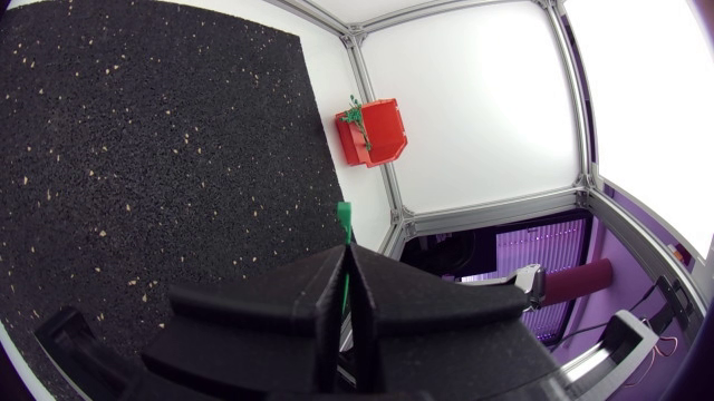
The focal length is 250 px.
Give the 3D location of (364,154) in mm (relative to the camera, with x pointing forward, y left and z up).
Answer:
(575, -41, 63)

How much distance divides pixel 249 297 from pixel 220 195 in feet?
0.85

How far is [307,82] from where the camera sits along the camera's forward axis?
19.27 inches

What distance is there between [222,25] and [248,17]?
0.10m

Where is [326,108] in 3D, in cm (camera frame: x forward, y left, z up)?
(57.5, 4.7, 17.2)

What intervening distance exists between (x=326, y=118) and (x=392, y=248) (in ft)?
1.38

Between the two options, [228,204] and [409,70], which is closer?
[228,204]

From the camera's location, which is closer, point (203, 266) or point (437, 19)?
point (203, 266)

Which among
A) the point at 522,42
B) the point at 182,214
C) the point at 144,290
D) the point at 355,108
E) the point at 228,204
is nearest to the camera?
the point at 144,290

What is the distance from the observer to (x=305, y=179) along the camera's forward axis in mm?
432

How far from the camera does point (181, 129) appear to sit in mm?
227

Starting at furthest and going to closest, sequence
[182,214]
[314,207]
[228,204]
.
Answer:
[314,207], [228,204], [182,214]

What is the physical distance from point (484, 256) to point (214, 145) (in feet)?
6.90

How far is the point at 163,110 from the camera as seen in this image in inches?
8.12

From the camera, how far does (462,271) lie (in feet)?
6.23

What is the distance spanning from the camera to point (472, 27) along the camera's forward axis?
645mm

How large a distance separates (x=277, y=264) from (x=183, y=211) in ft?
0.52

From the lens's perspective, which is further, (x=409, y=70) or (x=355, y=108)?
(x=409, y=70)

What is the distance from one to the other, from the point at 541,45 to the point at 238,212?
3.169 ft

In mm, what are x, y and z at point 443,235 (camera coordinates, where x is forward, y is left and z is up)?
(1589, -652, -363)

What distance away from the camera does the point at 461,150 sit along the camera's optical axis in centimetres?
78.8

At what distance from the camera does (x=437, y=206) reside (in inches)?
34.38

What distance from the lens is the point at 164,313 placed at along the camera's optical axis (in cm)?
16.8
